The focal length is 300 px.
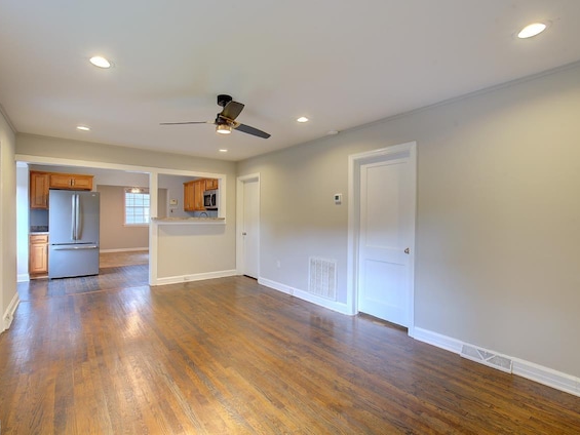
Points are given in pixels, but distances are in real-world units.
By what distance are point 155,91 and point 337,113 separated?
6.39ft

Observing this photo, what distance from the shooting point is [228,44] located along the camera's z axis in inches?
83.0

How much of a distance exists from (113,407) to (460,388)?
8.55ft

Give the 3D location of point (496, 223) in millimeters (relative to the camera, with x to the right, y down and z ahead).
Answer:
(1866, 51, 2784)

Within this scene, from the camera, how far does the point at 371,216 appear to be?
4.02 metres

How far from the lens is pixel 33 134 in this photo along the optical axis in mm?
4424

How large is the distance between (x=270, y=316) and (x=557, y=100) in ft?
11.9

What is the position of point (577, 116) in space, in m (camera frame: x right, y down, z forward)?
(2.20, -0.78, 2.38)

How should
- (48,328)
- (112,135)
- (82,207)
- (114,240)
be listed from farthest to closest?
(114,240)
(82,207)
(112,135)
(48,328)

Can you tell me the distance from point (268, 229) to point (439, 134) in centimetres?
336

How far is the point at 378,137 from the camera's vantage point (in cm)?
380

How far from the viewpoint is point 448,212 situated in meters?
3.11

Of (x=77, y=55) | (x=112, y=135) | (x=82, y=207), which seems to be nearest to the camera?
(x=77, y=55)

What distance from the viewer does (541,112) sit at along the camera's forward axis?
2.54 m

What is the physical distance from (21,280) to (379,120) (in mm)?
7145

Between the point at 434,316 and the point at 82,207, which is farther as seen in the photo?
the point at 82,207

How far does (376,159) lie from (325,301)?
2158mm

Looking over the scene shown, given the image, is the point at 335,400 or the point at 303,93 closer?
the point at 335,400

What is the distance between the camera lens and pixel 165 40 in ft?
6.71

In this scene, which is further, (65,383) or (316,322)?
(316,322)

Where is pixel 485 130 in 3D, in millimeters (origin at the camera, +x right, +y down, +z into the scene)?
(1809, -806, 2853)

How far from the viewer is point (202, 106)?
3250 mm

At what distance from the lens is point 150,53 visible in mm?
2210
